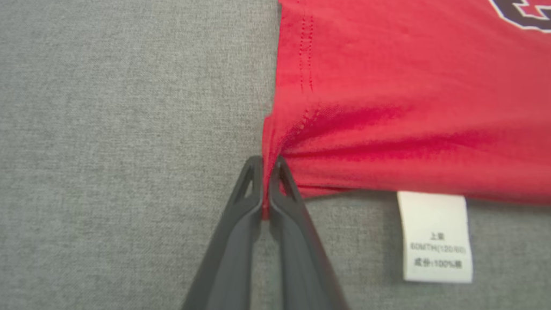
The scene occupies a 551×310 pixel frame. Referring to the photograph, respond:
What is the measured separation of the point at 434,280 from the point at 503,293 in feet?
0.112

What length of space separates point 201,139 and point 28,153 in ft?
0.261

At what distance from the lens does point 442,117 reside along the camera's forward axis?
131mm

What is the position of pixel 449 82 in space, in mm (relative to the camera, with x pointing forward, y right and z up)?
(142, 92, 38)

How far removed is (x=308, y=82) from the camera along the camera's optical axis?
135mm

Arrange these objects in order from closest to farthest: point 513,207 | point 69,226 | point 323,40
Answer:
point 69,226 → point 513,207 → point 323,40

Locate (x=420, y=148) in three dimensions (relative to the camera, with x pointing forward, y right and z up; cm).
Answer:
(12.6, 6.7, 0.3)

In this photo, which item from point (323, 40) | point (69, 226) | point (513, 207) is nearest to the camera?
point (69, 226)

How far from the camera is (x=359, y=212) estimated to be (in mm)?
114

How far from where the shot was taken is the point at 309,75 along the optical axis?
5.41 inches

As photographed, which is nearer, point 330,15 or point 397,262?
point 397,262

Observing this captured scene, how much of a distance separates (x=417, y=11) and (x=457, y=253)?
0.479ft

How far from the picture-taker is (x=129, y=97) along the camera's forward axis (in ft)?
0.410

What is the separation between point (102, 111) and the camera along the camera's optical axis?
0.396 ft

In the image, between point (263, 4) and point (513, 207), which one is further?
point (263, 4)

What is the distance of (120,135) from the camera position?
0.382 feet

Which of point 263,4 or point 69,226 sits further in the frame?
point 263,4

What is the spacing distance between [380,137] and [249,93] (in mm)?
66

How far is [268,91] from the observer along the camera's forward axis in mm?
132

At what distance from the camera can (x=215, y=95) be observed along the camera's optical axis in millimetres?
129

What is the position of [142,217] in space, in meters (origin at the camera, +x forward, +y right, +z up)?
(0.105, -0.055, -0.026)

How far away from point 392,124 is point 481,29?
102 mm

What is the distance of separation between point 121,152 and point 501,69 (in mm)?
204
